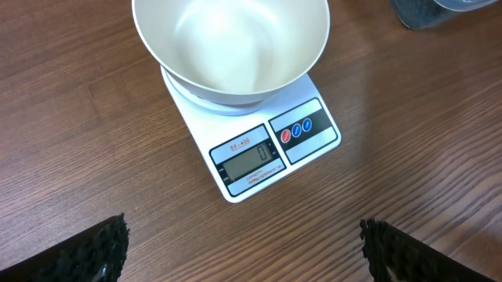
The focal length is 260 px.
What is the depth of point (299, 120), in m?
0.286
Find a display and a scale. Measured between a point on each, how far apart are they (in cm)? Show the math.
Display: at (256, 156), depth ≈ 27.1 cm
Scale: at (260, 138), depth ≈ 27.5 cm
Gap in the image plane ≈ 2.0 cm
Depth gap = 27.5 − 27.1 = 0.4 cm
Total distance = √(gap in the image plane² + depth gap²) = √(2.0² + 0.4²) = 2.0 cm
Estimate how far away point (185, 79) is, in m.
0.189
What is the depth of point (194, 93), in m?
0.217
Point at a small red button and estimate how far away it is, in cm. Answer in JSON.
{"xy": [286, 133], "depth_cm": 28.1}
